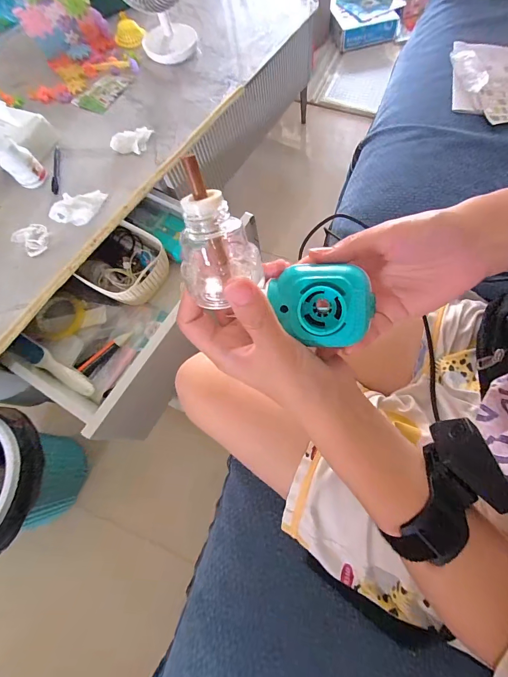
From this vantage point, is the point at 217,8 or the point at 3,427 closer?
the point at 3,427

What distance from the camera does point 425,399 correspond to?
38.4cm

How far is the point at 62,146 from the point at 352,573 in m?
0.93

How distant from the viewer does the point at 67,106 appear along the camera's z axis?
774 mm

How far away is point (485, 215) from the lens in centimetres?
20.6

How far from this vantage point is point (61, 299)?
72.6 centimetres

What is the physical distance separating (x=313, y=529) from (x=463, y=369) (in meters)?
0.24

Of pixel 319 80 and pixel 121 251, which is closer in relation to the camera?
pixel 121 251

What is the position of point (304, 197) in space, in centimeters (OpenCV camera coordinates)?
(19.9, -54.1, 117.2)

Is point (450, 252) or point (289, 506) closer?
point (450, 252)

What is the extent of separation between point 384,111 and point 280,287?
2.180ft

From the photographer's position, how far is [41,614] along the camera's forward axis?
1.45 meters

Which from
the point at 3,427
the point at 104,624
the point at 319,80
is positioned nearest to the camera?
the point at 3,427

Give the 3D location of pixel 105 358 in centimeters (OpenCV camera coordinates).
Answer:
(-29.4, 3.0, 71.7)

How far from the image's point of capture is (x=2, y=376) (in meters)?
0.64

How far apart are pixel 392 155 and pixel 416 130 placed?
0.06 metres

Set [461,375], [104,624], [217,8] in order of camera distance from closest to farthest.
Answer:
[461,375] → [217,8] → [104,624]

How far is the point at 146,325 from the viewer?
74.1 centimetres

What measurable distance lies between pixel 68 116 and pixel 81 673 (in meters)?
1.82

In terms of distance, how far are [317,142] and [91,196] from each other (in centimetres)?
98.6

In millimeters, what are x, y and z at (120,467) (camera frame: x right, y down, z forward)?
(-355, 341, 1001)

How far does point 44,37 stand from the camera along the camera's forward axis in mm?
787

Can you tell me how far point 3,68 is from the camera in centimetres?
80.1
